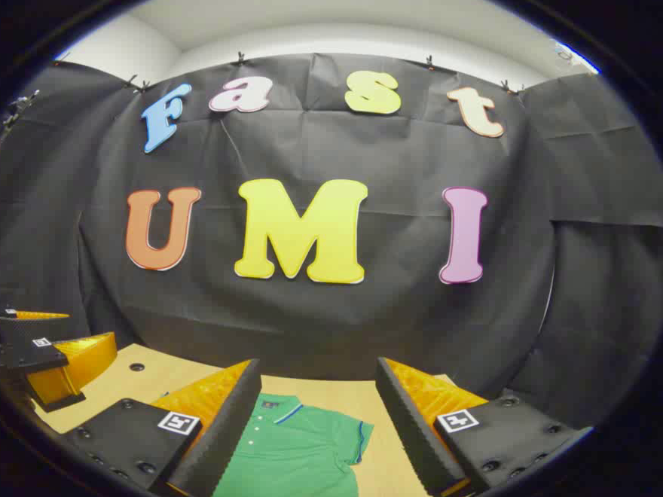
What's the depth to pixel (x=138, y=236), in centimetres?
61.6
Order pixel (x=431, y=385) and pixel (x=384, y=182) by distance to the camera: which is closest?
pixel (x=431, y=385)
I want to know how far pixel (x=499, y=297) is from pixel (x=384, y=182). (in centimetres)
54.5
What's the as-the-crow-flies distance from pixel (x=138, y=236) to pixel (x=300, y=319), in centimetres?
62.0
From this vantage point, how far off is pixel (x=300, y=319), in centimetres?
61.9
